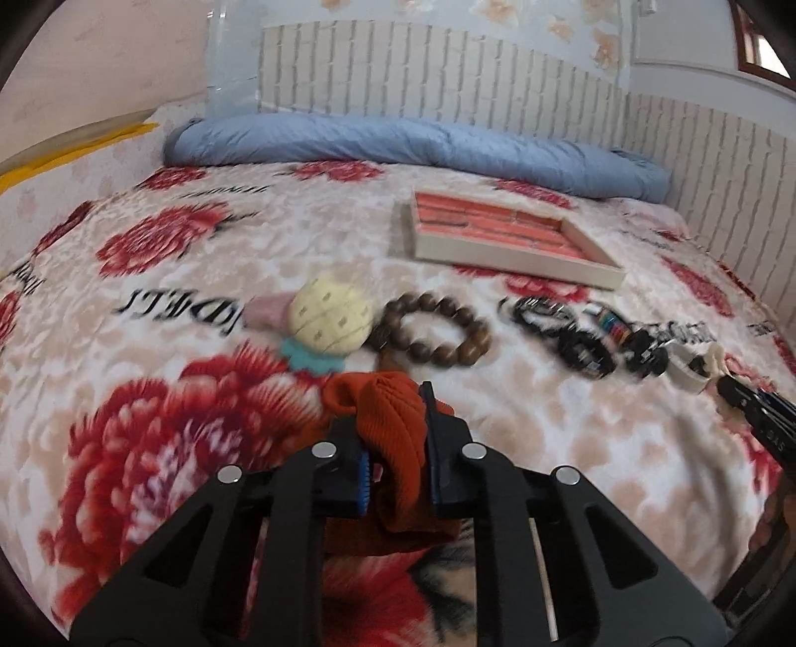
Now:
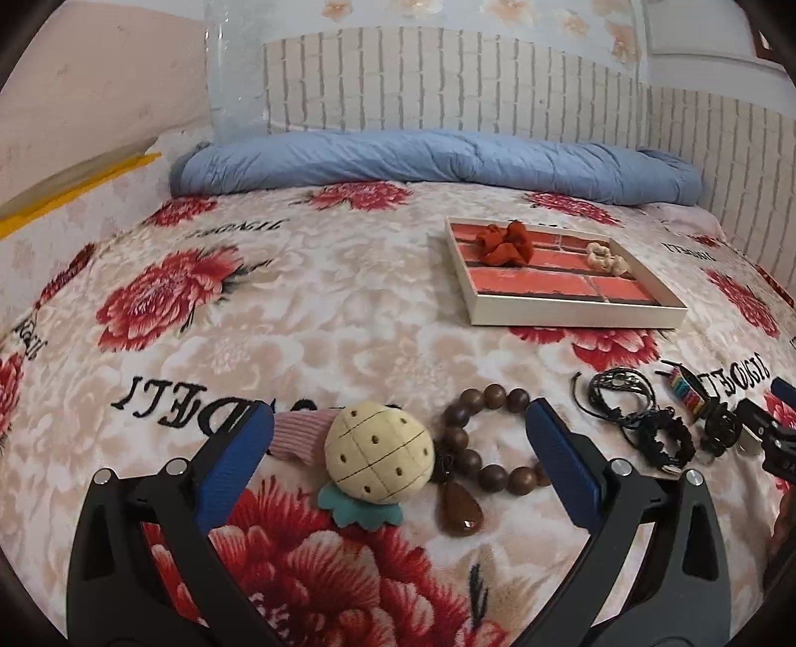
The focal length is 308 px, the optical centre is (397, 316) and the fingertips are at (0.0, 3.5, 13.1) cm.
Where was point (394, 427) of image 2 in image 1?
[342, 291]
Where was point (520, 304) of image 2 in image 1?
[458, 243]
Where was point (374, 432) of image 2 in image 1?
[328, 290]
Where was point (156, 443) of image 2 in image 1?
[150, 331]
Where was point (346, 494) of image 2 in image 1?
[302, 344]
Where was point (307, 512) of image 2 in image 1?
[270, 362]
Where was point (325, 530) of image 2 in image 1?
[282, 373]
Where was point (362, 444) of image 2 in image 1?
[318, 299]
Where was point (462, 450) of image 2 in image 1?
[396, 330]
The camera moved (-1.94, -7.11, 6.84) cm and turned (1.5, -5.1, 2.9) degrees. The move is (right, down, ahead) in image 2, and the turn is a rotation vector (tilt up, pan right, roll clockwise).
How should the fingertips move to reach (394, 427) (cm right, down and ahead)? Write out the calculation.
In image 1: (342, 291)
Lens distortion: small
Corrected for the turn = (342, 291) rotated by (-1.5, 5.1, -2.9) degrees = (369, 301)
Shift in y = 301 - 427 = -126 px
Pixels from centre = 301 - 316 = -15 px
Depth = (focal length * move down - pixels from centre * move ahead) / shift = (308 * (-7.11) - (-15) * 6.84) / (-126) = (-2189.88 - (-102.6)) / (-126) = -2087.28 / (-126) = 16.6 cm
Right of the camera ~ -0.2 cm
Down from the camera ~ 6.3 cm
Offset = (right, down, depth) - fingertips = (-0.2, 6.3, 16.6) - (0.0, 3.5, 13.1) = (-0.2, 2.8, 3.5) cm
Between the fingers? no
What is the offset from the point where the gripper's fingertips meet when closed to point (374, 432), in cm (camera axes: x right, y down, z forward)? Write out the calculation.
In image 1: (328, 290)
Lens distortion: small
Corrected for the turn = (328, 290) rotated by (-1.5, 5.1, -2.9) degrees = (355, 301)
Shift in y = 301 - 432 = -131 px
Pixels from centre = 301 - 316 = -15 px
Depth = (focal length * move down - pixels from centre * move ahead) / shift = (308 * (-7.11) - (-15) * 6.84) / (-131) = (-2189.88 - (-102.6)) / (-131) = -2087.28 / (-131) = 15.9 cm
Right of the camera ~ -1.3 cm
Down from the camera ~ 6.3 cm
Offset = (right, down, depth) - fingertips = (-1.3, 6.3, 15.9) - (0.0, 3.5, 13.1) = (-1.3, 2.8, 2.8) cm
Between the fingers? no
